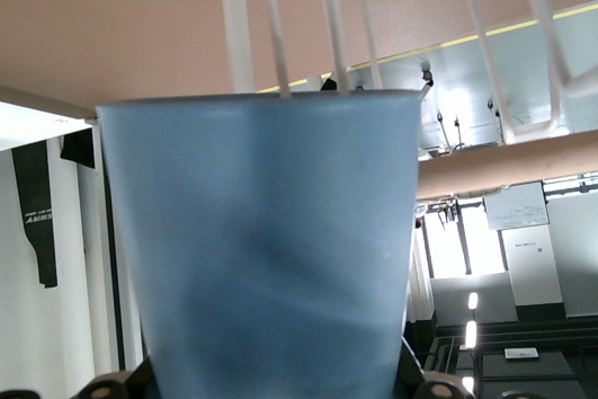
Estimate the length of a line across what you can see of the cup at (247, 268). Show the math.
Actual size: about 6.4 cm
Edges: (131, 272), (408, 264)
Size in the image = sqrt((408 - 131)^2 + (272 - 264)^2) = 277 px
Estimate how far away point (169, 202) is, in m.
0.085
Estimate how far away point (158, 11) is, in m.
0.322
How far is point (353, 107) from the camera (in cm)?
8.3
